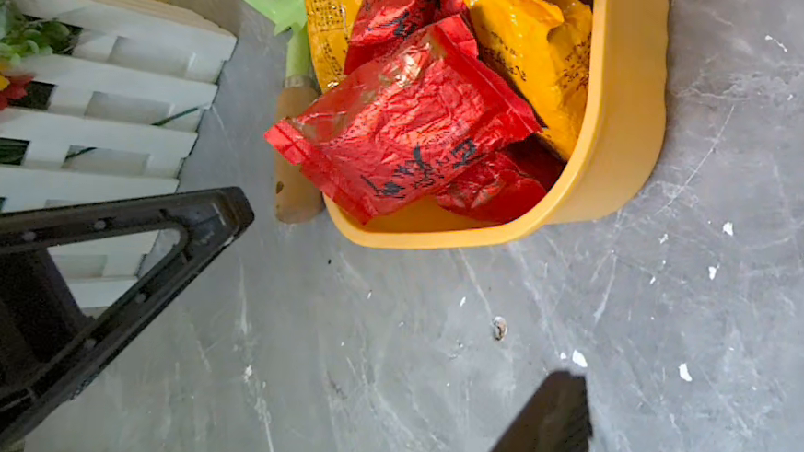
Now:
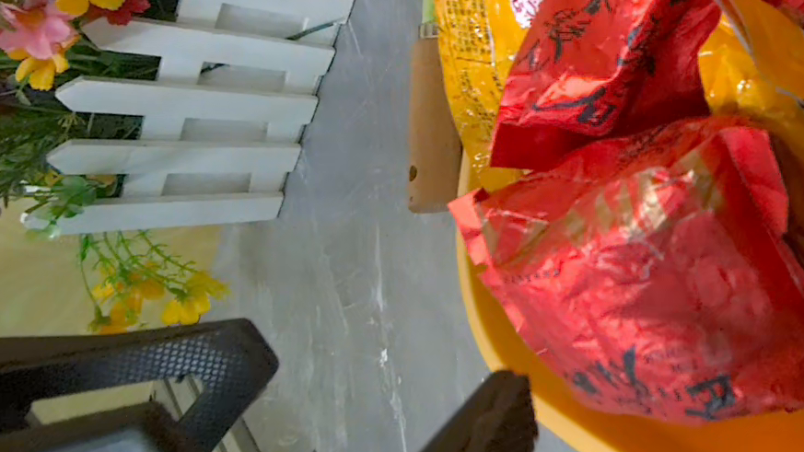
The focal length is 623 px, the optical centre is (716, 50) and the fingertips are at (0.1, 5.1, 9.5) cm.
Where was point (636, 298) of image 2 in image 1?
[413, 117]
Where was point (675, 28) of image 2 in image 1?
out of view
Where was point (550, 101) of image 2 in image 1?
[376, 24]
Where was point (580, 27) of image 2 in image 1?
out of view
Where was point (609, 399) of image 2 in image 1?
[409, 188]
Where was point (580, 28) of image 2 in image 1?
out of view
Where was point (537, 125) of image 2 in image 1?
[370, 39]
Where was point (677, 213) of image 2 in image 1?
[425, 65]
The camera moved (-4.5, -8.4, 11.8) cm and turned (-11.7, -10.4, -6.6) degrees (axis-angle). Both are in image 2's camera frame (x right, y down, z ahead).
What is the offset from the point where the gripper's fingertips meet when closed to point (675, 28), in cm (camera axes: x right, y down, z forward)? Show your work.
In image 1: out of view, so can't triangulate
Estimated depth ≈ 13.5 cm
Right of the camera = (x - centre x) × depth / focal length = (675 - 716) × 13.5 / 623 = -0.9 cm
Down from the camera = (y - centre y) × depth / focal length = (28 - 50) × 13.5 / 623 = -0.5 cm
From the fingertips = (right, down, depth) - fingertips = (-0.9, -0.5, 13.5) - (0.1, 5.1, 9.5) = (-1.0, -5.6, 4.0) cm
Would the fingertips close on that exact spot? no
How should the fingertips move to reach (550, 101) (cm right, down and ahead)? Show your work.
In image 1: (376, 24)
Lens distortion: small
With the camera's turn undone = (376, 24) rotated by (11.7, 10.4, 6.6) degrees = (514, -131)
Parallax in y = -131 - 101 = -232 px
Pixels from centre = -131 - 50 = -181 px
Depth = (focal length × move down - pixels from centre × move ahead) / parallax = (623 × (-8.4) - (-181) × 11.8) / (-232) = (-5233.2 - (-2135.8)) / (-232) = -3097.4 / (-232) = 13.4 cm
Right of the camera = (x - centre x) × depth / focal length = (550 - 716) × 13.4 / 623 = -3.6 cm
Down from the camera = (y - centre y) × depth / focal length = (101 - 50) × 13.4 / 623 = 1.1 cm
From the fingertips = (right, down, depth) - fingertips = (-3.6, 1.1, 13.4) - (0.1, 5.1, 9.5) = (-3.7, -4.0, 3.9) cm
Would the fingertips close on that exact spot? no
